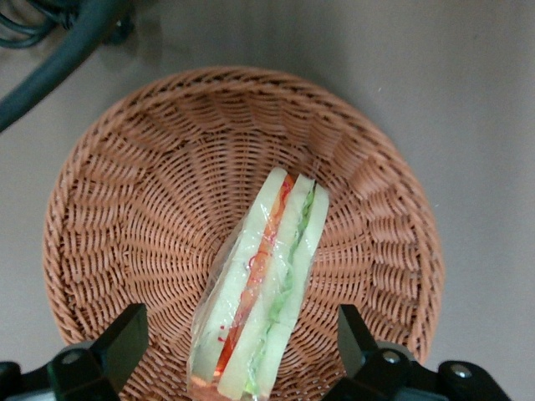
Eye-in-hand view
Prompt: Estimate the sideways and vertical offset of the basket @ (126,209) from the gripper's line of sight.
Response: 11.2 cm to the left; 2.8 cm up

Prompt: Check the distance from my fingertips to the sandwich @ (263,292).
Response: 2.3 cm

Prompt: Give the depth of the basket @ (126,209) relative to the camera.
Response: 28.3 cm

